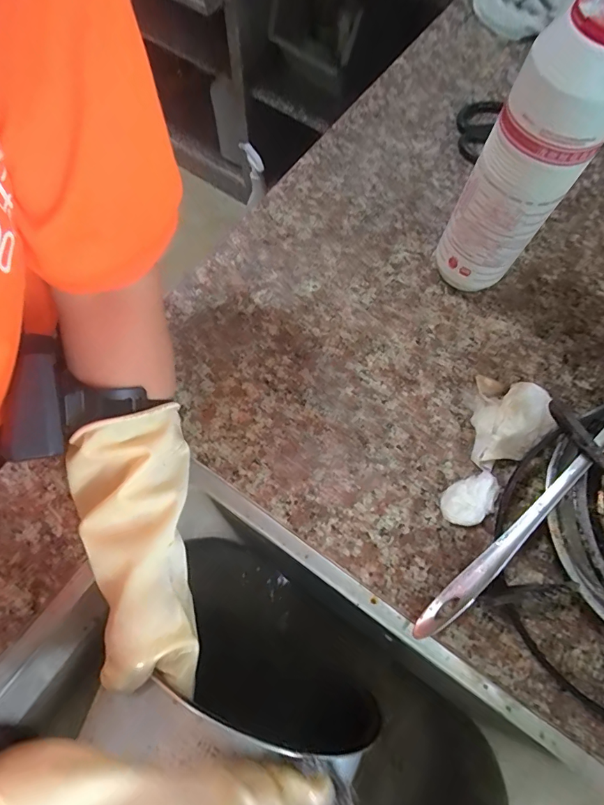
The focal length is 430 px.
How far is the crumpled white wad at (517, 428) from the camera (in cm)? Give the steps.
Endpoints: (482, 375), (482, 469)
Physical span ≈ 7.9 cm
Apparent span = 469 - 375 = 94 px
Depth = focal length × physical span / apparent span = 430 × 7.9 / 94 = 36.1 cm
